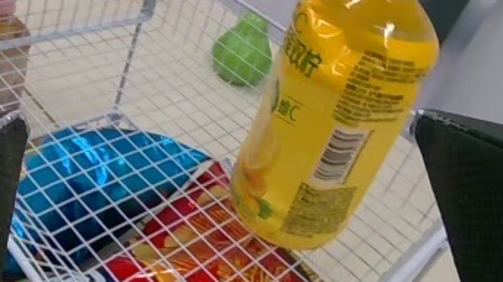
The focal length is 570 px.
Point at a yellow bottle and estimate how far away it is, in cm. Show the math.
Pixel: (356, 59)
Edge pixels: (279, 51), (407, 115)
Size in the image = √((407 − 279)² + (115 − 51)²) = 143 px
Real size ≈ 5.8 cm
Distance from the camera = focal length × real size / size in the image = 570 × 5.8 / 143 = 23.1 cm
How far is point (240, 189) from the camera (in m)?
0.288
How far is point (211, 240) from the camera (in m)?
0.334
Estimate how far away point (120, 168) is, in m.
0.367
